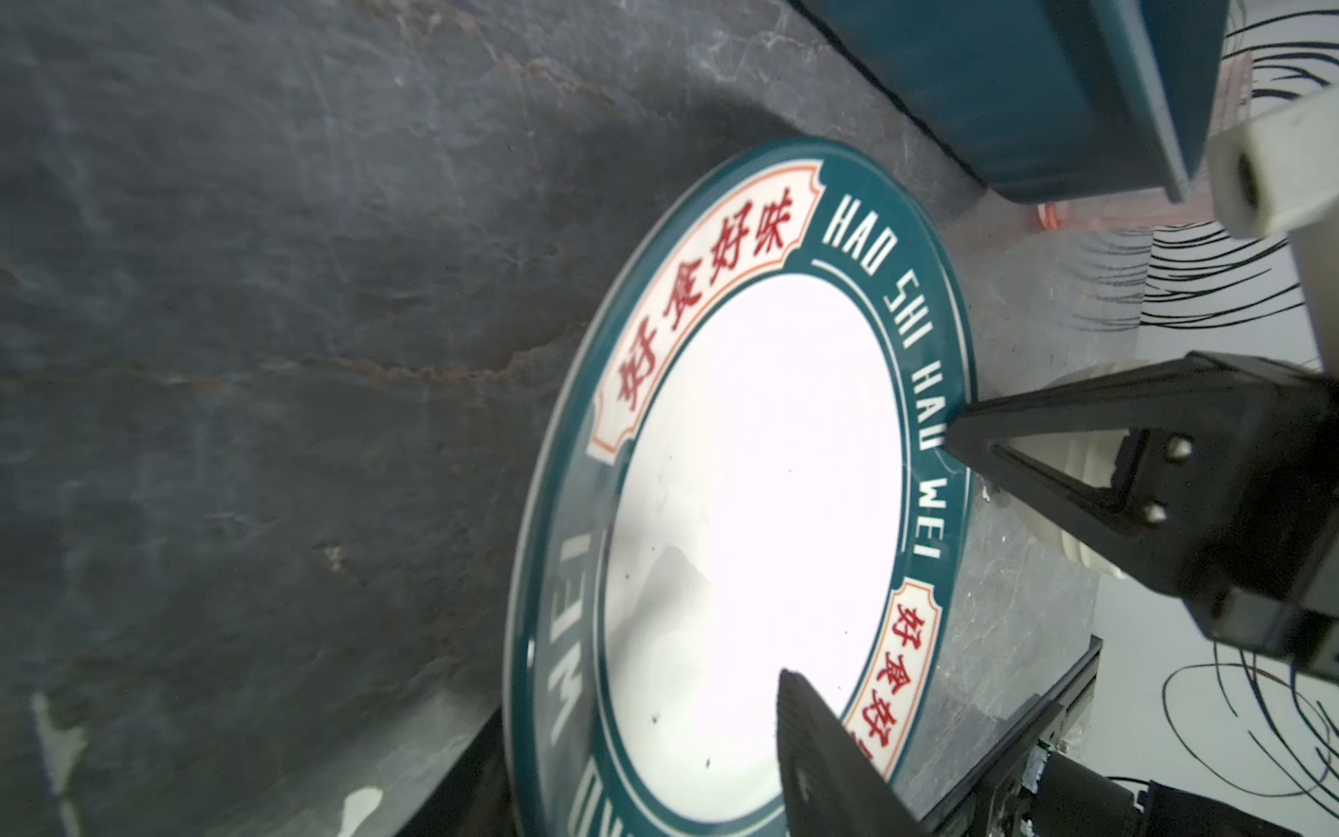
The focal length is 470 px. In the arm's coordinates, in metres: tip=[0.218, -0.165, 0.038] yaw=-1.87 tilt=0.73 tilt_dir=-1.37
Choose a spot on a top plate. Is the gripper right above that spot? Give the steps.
Top plate: pixel (746, 521)
Where the gripper would land: (624, 663)
Error right in the picture ≈ 0.049 m
Error up in the picture ≈ 0.018 m
Picture right, in the arm's axes = (cos(yaw), sin(yaw)) = (cos(-1.87), sin(-1.87)) = (-0.295, -0.956)
Picture up, in the arm's axes = (-sin(yaw), cos(yaw)) = (0.956, -0.295)
Move = error right × picture right + error up × picture up = 0.049 × (-0.295, -0.956) + 0.018 × (0.956, -0.295) = (0.003, -0.052) m
Goal = tip + move = (0.218, -0.165) + (0.003, -0.052) = (0.221, -0.217) m
Distance to move = √(0.003² + (-0.052)²) = 0.052 m
Lined up (within 0.02 m)? 0.052 ≥ 0.02, so no
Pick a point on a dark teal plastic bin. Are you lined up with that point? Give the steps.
Dark teal plastic bin: pixel (1062, 91)
Where the gripper would land: (624, 663)
Error right in the picture ≈ 0.138 m
Error up in the picture ≈ 0.138 m
Picture right, in the arm's axes = (cos(yaw), sin(yaw)) = (cos(-1.87), sin(-1.87)) = (-0.295, -0.956)
Picture up, in the arm's axes = (-sin(yaw), cos(yaw)) = (0.956, -0.295)
Move = error right × picture right + error up × picture up = 0.138 × (-0.295, -0.956) + 0.138 × (0.956, -0.295) = (0.091, -0.173) m
Goal = tip + move = (0.218, -0.165) + (0.091, -0.173) = (0.309, -0.338) m
Distance to move = √(0.091² + (-0.173)²) = 0.195 m
Lined up (within 0.02 m)? 0.195 ≥ 0.02, so no
